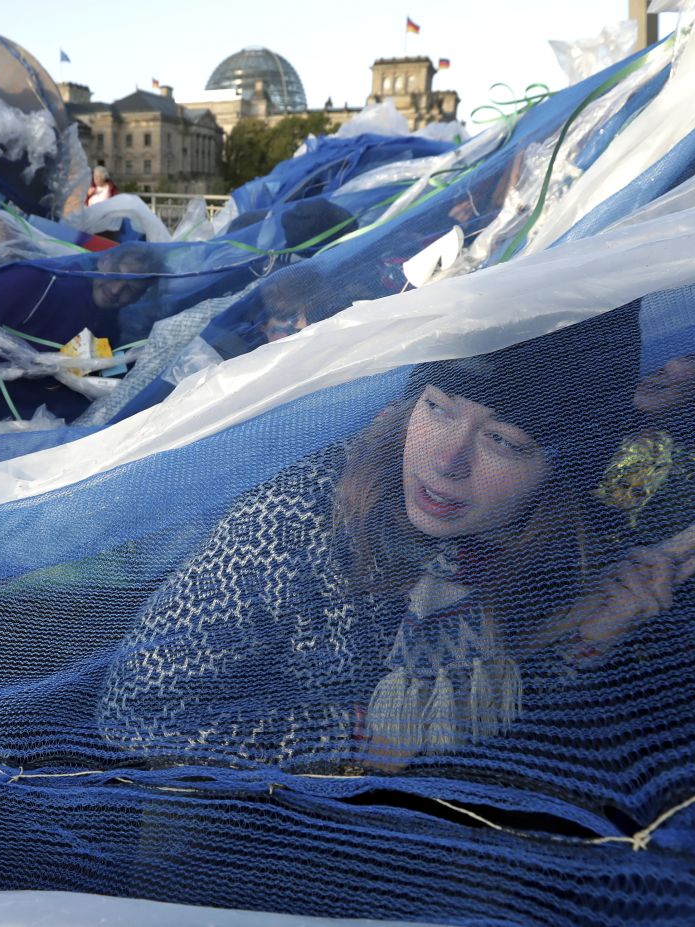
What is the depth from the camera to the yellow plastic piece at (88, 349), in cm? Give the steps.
Edge pixels: (68, 371), (110, 344)
Real size across the view: about 17.3 cm
Size in pixels = sqrt((110 - 68)^2 + (371 - 344)^2) = 50 px
Focal length: about 960 px
Depth = focal length * real size / size in pixels = 960 * 17.3 / 50 = 332.2 cm
